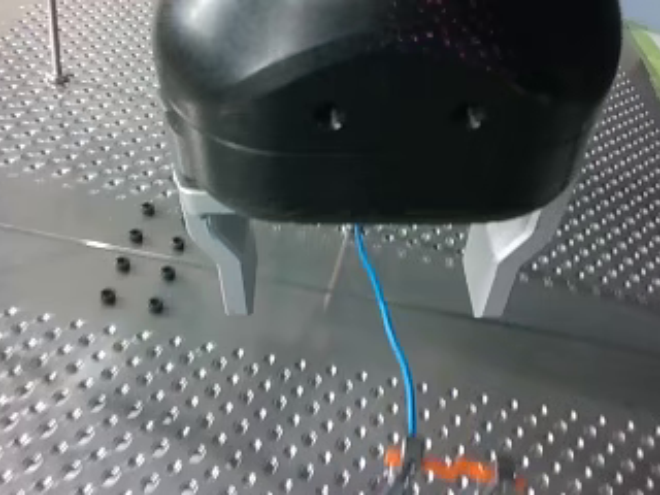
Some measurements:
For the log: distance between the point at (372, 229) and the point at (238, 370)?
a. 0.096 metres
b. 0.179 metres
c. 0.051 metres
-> b
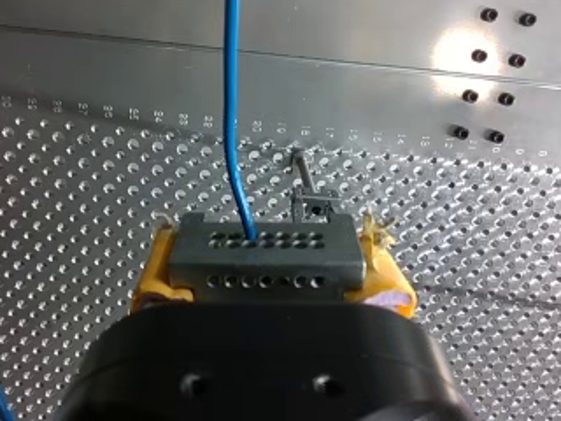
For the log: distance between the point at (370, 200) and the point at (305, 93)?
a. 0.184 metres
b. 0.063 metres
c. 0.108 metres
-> c
